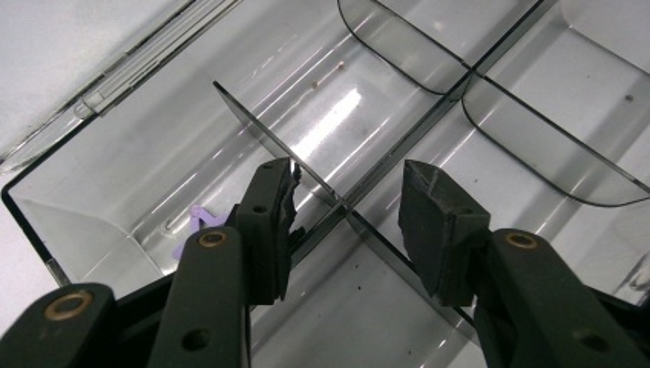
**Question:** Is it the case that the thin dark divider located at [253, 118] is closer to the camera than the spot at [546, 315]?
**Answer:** nope

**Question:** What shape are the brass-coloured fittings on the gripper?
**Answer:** They are round, like small rings.

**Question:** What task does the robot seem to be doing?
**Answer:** The gripper seems to be reaching into a clear compartment box, perhaps to pick something up or put something in.

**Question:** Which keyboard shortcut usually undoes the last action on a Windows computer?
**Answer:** Ctrl+Z

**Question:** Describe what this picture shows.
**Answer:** A dark two-fingered gripper is held over a clear plastic box split into compartments, with a small purple item in one of them.

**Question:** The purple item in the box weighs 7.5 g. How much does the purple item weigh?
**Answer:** It weighs 7.5 g.

